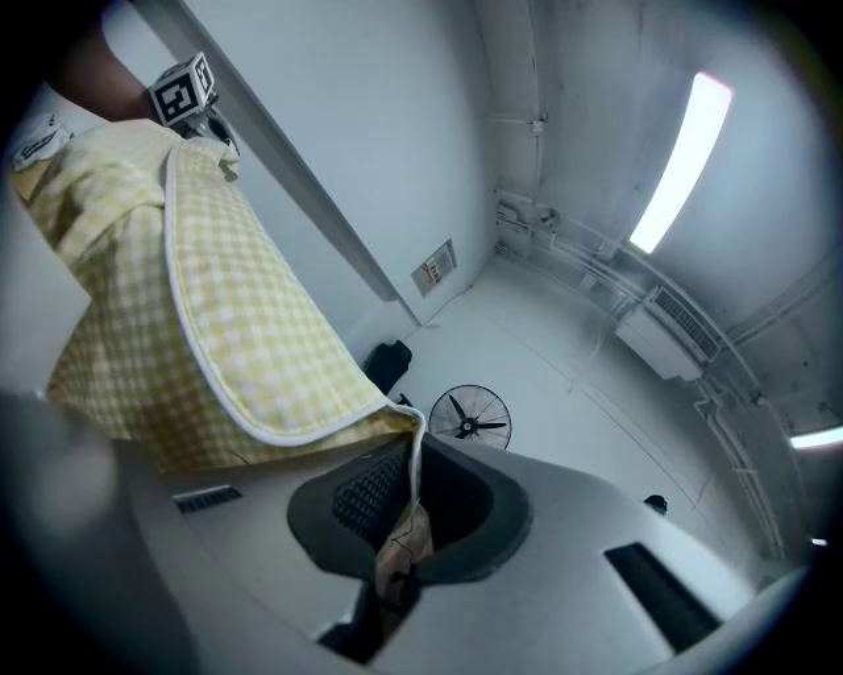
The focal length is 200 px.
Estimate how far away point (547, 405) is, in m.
1.898
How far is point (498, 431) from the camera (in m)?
1.683
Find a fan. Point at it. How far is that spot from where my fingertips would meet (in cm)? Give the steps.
Where the fingertips would meet: pixel (410, 428), depth ≈ 10.7 cm
Fan: pixel (469, 411), depth ≈ 184.7 cm
Ahead = object depth - fingertip depth = 184.7 - 10.7 = 174.0 cm
Right of the fingertips ≈ 46.6 cm
Down from the fingertips ≈ 69.9 cm
Straight-line distance = √(ahead² + right² + down²) = √(174.0² + 46.6² + 69.9²) = 193.2 cm
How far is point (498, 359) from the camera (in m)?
2.227
